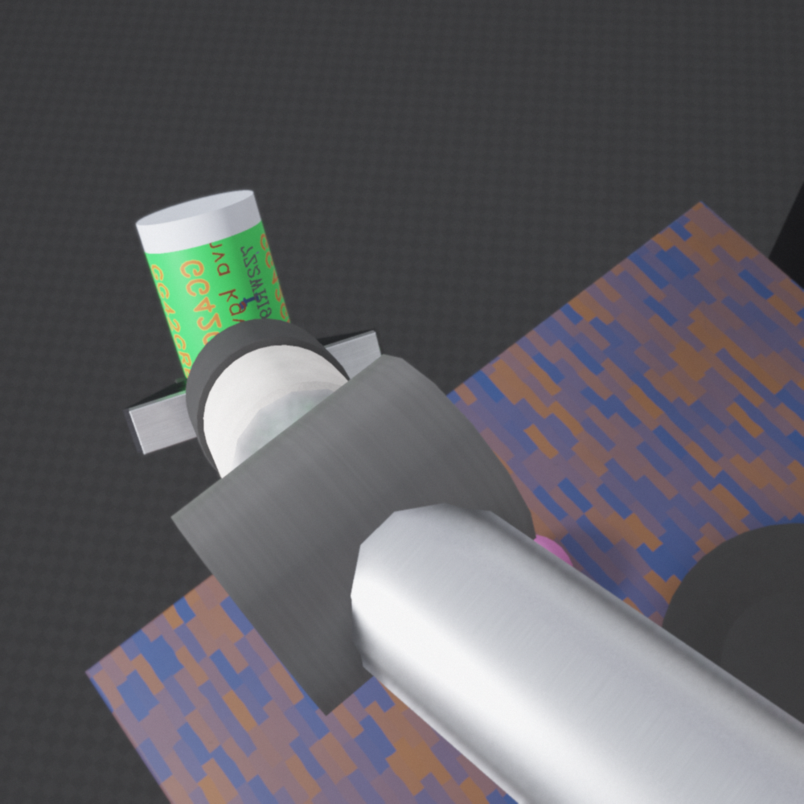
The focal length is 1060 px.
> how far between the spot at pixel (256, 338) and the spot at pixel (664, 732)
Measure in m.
0.28 m
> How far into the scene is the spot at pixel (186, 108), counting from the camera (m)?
1.86 m
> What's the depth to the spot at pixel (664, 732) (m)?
0.27 m
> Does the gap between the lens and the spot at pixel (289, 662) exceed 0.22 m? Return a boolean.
true
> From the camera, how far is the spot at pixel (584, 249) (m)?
1.69 m
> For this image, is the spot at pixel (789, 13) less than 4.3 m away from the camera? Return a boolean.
true
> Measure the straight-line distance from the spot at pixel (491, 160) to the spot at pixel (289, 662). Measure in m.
1.53 m
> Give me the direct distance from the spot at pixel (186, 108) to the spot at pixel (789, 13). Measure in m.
1.07 m
